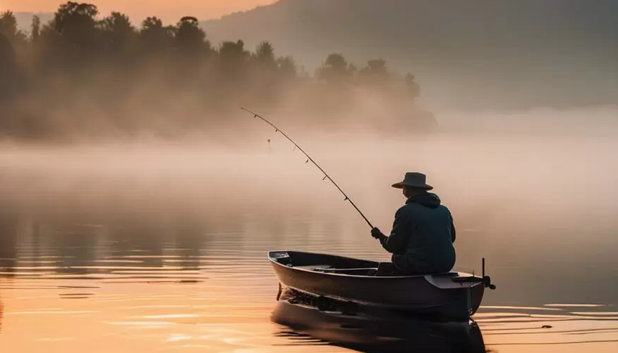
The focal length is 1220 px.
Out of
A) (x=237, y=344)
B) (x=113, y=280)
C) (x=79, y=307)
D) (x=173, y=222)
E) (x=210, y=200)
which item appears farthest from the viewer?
(x=210, y=200)

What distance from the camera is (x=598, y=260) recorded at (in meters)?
32.4

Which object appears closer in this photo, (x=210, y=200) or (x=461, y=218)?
(x=461, y=218)

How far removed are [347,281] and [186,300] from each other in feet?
12.2

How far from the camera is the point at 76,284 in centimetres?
2602

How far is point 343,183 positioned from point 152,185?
12530 mm

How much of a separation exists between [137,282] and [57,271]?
2.98 m

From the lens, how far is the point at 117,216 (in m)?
47.7

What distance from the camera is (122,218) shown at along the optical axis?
46488 millimetres

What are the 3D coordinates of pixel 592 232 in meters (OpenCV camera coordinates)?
(9.63, 1.91, 41.52)

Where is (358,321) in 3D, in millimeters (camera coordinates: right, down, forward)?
(854, 2509, 21031)

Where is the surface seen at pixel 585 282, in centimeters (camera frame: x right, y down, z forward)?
(616, 236, 2724)

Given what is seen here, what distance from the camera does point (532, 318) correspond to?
70.5ft

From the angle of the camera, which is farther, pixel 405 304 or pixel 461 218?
pixel 461 218

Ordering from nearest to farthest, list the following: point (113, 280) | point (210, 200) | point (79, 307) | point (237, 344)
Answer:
point (237, 344) → point (79, 307) → point (113, 280) → point (210, 200)

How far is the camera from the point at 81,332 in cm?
1952

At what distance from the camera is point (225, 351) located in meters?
18.0

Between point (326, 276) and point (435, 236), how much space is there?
2669 millimetres

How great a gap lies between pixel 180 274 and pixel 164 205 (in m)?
27.4

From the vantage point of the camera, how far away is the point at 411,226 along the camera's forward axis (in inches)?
808

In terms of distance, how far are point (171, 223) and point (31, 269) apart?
15.4m

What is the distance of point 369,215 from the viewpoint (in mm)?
48985

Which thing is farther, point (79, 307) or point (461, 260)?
point (461, 260)
